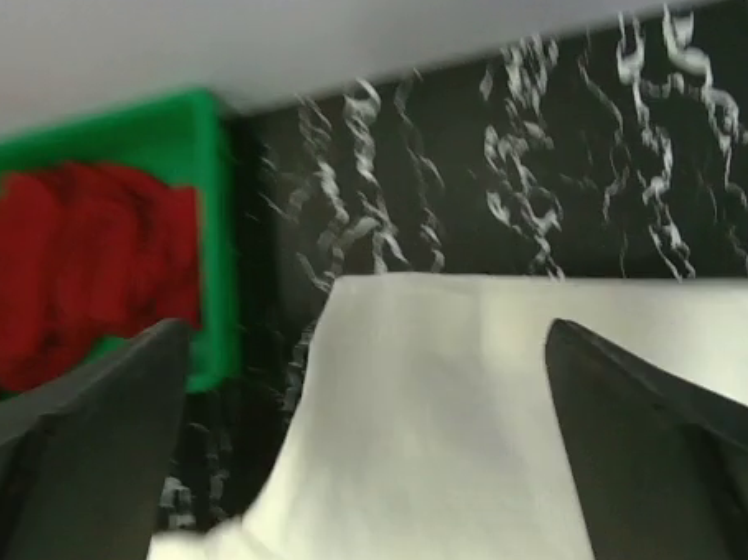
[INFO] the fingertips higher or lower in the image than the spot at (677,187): lower
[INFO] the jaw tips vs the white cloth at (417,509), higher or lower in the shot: higher
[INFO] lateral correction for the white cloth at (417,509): right
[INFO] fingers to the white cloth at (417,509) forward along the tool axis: 6.9 centimeters
